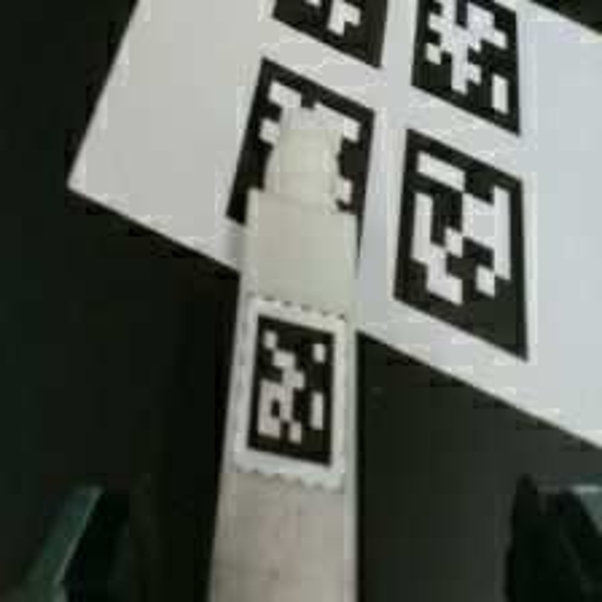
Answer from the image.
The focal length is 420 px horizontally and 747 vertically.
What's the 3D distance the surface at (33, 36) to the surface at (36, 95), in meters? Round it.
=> 0.02m
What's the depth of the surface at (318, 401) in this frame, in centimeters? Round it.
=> 10cm
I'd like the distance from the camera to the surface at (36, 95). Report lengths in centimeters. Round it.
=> 15cm
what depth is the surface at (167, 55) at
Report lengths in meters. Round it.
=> 0.17m
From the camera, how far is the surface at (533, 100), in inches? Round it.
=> 7in
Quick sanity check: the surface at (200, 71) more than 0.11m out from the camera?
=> Yes
